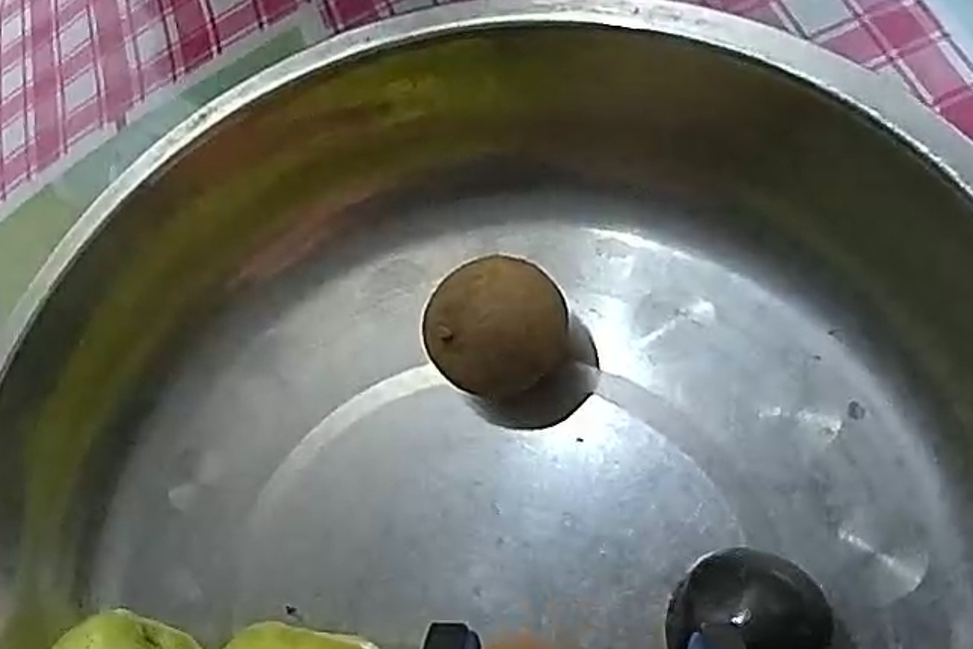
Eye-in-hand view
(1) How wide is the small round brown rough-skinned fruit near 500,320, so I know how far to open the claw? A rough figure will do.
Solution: Approx. 25 mm.
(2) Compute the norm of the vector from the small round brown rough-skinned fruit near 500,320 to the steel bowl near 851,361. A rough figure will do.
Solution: Approx. 61 mm.
